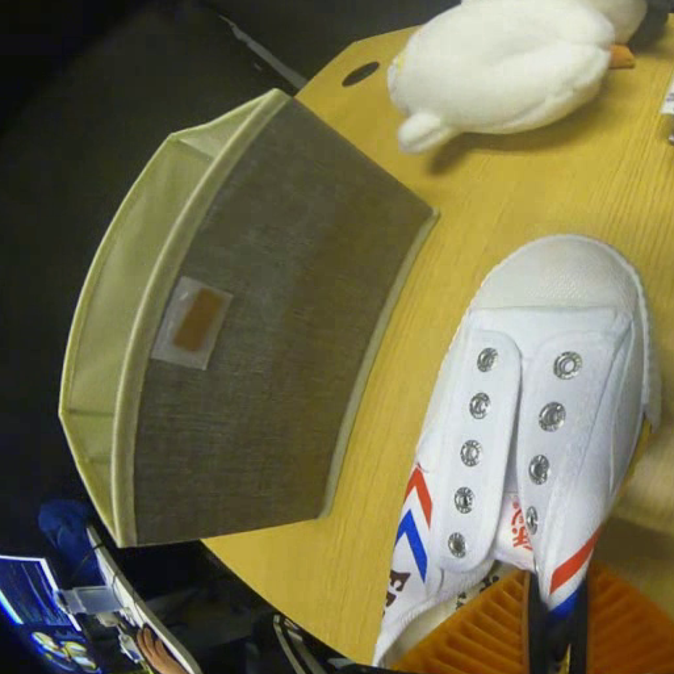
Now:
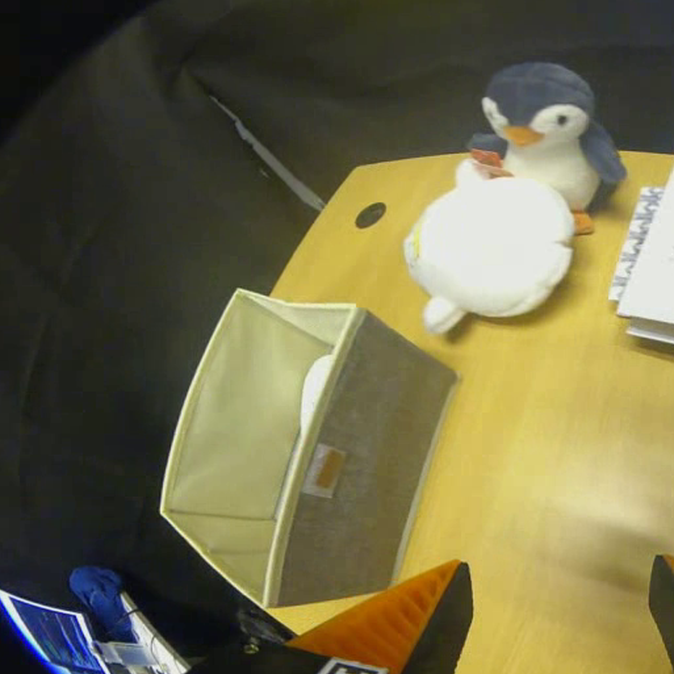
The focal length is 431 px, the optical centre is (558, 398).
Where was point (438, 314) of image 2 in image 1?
[416, 130]
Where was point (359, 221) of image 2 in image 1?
[346, 81]
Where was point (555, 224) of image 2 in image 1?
[588, 28]
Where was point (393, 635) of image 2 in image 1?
on the gripper
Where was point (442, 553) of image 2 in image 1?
[393, 462]
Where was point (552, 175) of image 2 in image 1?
out of view
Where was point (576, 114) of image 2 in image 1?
out of view
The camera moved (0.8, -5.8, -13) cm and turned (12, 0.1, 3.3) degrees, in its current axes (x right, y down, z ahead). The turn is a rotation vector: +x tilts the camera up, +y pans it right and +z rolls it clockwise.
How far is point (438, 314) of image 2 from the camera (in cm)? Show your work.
In image 1: (416, 130)
Lens distortion: too large to triangulate
Estimated depth ~ 38.8 cm
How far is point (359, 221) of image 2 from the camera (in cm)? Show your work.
In image 1: (346, 81)
Lens distortion: too large to triangulate
Estimated depth ~ 58.1 cm
